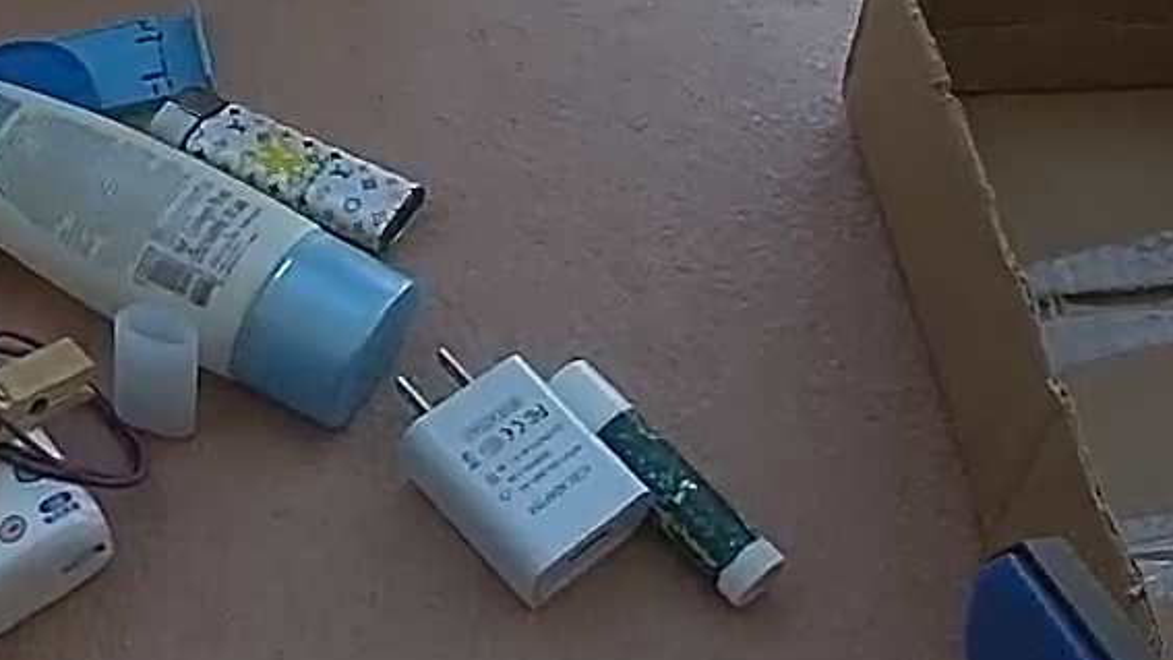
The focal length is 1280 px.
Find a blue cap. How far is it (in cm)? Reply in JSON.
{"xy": [329, 321], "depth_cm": 30.1}
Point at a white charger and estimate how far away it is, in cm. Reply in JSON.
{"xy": [501, 452], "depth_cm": 28.0}
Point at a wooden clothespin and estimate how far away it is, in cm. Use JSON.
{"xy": [7, 396], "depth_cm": 27.4}
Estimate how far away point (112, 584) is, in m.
0.28
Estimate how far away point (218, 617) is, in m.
0.28
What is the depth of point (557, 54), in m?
0.40
